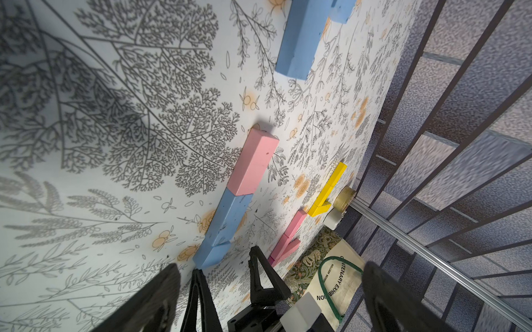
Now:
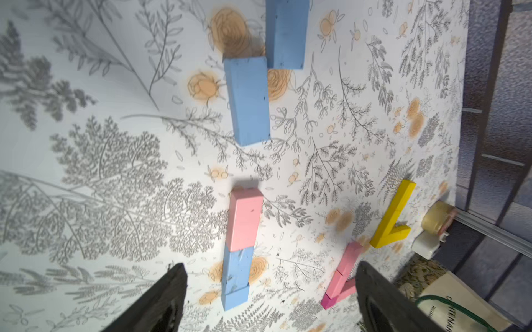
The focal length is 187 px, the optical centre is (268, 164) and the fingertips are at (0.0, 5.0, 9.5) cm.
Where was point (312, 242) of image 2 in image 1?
[280, 204]
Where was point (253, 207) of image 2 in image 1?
[269, 149]
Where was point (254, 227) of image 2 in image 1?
[261, 172]
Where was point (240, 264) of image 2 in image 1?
[236, 213]
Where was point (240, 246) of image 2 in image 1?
[245, 190]
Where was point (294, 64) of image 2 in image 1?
[343, 15]
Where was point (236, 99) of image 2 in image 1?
[304, 20]
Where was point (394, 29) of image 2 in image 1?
[381, 30]
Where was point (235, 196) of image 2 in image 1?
[257, 133]
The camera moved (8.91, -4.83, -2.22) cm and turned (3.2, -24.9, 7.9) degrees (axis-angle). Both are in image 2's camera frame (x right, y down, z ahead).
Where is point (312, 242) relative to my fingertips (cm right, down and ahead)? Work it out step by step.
Match in image 1: (280, 204)
Lens distortion: small
With the camera's turn undone = (280, 204) rotated by (-3.2, 24.9, -7.9) degrees = (378, 213)
Shift in x = 378 - 312 = 66 px
Pixels from centre = 378 - 268 = 110 px
Depth = (focal length * move right - pixels from centre * move ahead) / shift = (187 * 8.91 - 110 * (-2.22)) / 66 = (1666.17 - (-244.2)) / 66 = 1910.37 / 66 = 28.9 cm
Right of the camera ~ 6.8 cm
Down from the camera ~ 11.3 cm
Offset = (right, down, depth) - fingertips = (6.8, 11.3, 28.9) - (0.0, 5.0, 9.5) = (6.8, 6.3, 19.4) cm
Between the fingers? no
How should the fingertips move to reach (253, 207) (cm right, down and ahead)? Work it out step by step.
Match in image 1: (269, 149)
Lens distortion: small
With the camera's turn undone = (269, 149) rotated by (-3.2, 24.9, -7.9) degrees = (354, 153)
Shift in x = 354 - 253 = 101 px
Pixels from centre = 354 - 268 = 86 px
Depth = (focal length * move right - pixels from centre * move ahead) / shift = (187 * 8.91 - 86 * (-2.22)) / 101 = (1666.17 - (-190.92)) / 101 = 1857.09 / 101 = 18.4 cm
Right of the camera ~ -1.5 cm
Down from the camera ~ 3.9 cm
Offset = (right, down, depth) - fingertips = (-1.5, 3.9, 18.4) - (0.0, 5.0, 9.5) = (-1.5, -1.1, 8.9) cm
Between the fingers? no
